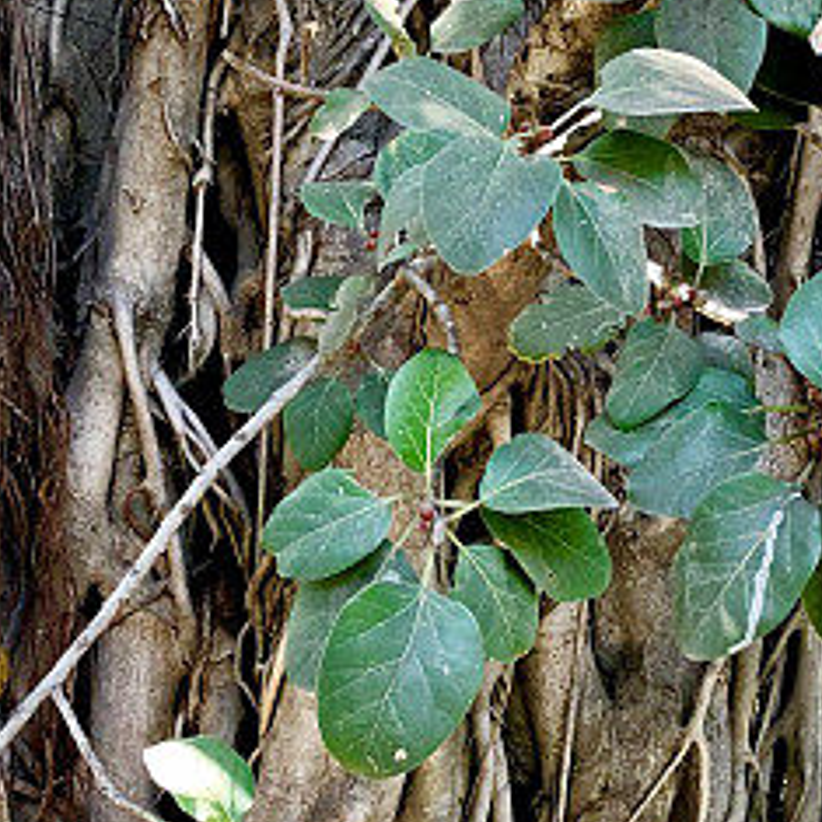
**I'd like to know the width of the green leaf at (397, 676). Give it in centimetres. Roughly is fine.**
10 cm

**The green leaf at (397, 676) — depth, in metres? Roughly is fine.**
1.39 m

